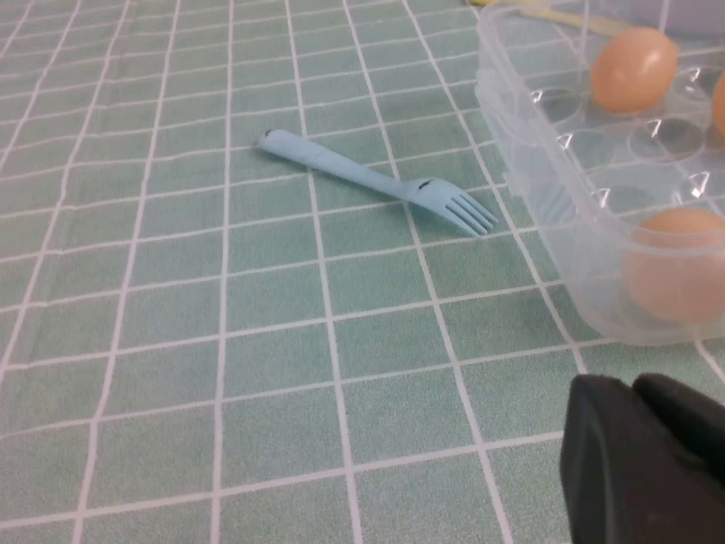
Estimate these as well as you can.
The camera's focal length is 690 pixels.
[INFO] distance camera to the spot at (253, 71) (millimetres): 492
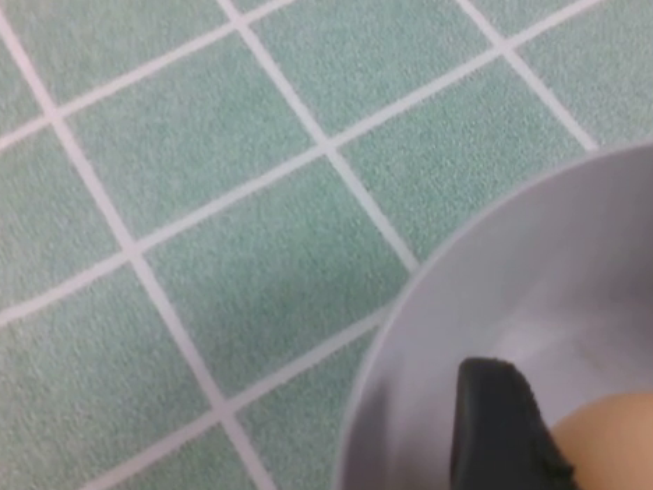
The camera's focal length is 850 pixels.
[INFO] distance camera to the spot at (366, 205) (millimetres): 188
